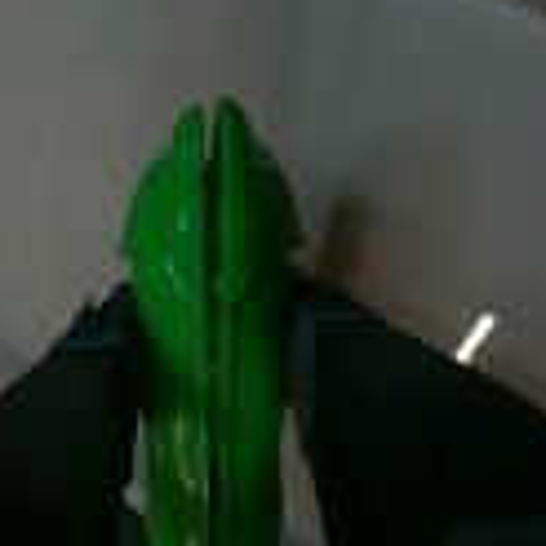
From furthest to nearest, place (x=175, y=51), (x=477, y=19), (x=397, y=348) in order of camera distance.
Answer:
(x=175, y=51) → (x=477, y=19) → (x=397, y=348)

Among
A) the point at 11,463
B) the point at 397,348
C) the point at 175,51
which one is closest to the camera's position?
the point at 11,463

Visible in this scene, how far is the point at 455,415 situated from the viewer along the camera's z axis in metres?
0.091

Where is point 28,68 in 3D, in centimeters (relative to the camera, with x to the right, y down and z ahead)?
(-7.5, -4.7, 20.6)

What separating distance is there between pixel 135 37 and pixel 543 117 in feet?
0.341

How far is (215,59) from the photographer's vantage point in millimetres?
182

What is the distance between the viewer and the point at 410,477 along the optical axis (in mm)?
83

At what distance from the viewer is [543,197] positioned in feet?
0.530

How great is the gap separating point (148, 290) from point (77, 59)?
0.329 ft

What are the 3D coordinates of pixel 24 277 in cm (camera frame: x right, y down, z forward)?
(-8.4, 0.1, 22.8)

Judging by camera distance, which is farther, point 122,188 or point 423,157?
point 122,188

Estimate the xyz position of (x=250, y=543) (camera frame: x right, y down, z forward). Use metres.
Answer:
(-0.004, 0.035, 0.123)

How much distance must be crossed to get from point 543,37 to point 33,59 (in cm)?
14.0

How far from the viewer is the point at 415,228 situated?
6.85 inches

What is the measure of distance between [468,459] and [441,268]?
9.4 centimetres

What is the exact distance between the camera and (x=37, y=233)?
0.221 metres

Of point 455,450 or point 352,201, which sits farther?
point 352,201

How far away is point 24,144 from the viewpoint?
214 millimetres

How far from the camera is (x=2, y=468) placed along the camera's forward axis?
0.080m

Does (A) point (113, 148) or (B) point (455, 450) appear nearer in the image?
(B) point (455, 450)

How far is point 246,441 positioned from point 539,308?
8.2 cm

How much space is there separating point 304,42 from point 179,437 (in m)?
0.086

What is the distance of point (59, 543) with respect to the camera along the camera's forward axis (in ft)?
0.233
